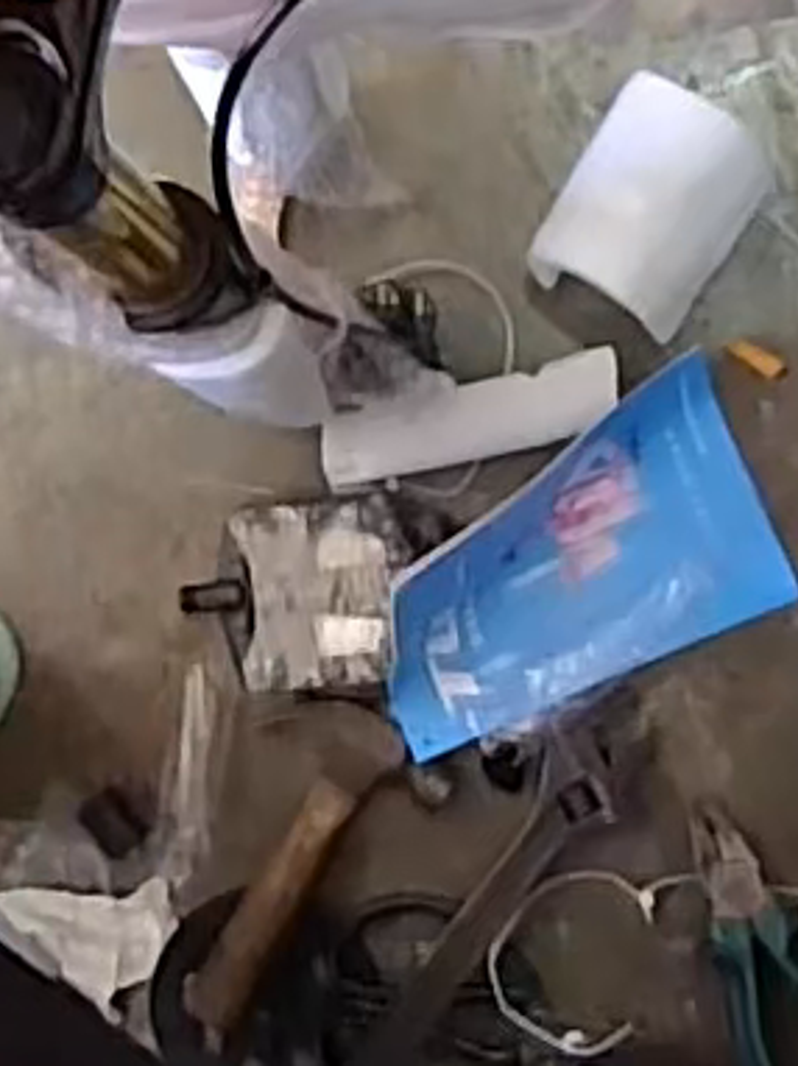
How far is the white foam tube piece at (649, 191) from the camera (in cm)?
79.1
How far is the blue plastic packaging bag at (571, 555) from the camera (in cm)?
80.2
